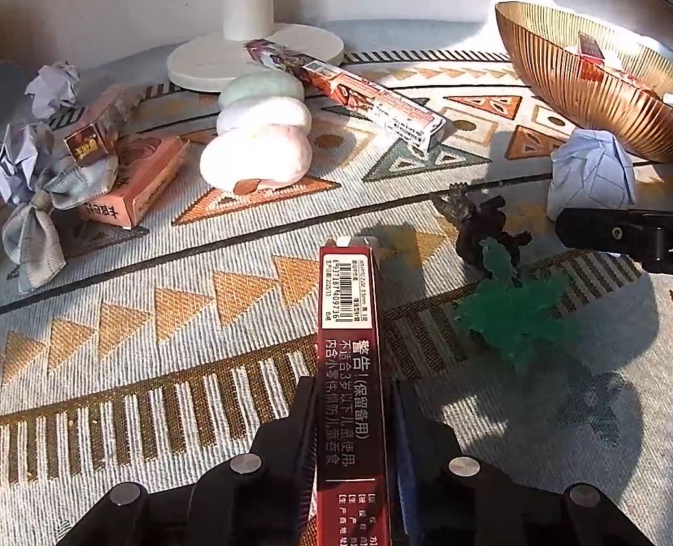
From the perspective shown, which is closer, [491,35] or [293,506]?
[293,506]

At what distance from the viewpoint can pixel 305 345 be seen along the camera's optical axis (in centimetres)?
14.4

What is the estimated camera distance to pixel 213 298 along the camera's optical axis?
15.5cm

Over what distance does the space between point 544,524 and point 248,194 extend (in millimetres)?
186

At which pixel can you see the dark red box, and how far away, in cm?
(356,438), 9.8 cm

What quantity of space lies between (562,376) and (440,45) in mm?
378

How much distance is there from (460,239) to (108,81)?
352mm

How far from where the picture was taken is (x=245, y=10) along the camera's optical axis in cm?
29.8

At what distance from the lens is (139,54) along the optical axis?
1.131 feet

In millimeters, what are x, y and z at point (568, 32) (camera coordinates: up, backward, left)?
(285, -346, -265)

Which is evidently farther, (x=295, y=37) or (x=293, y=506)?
(x=295, y=37)

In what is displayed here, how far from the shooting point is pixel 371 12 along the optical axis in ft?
1.330

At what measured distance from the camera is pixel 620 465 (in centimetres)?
11.0

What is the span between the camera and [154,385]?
0.425ft

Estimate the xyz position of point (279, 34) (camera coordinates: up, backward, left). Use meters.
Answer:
(0.228, -0.330, 0.056)

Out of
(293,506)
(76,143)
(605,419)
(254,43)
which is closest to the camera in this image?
(293,506)

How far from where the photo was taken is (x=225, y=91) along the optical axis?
0.227 meters

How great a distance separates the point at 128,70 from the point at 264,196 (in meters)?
0.266
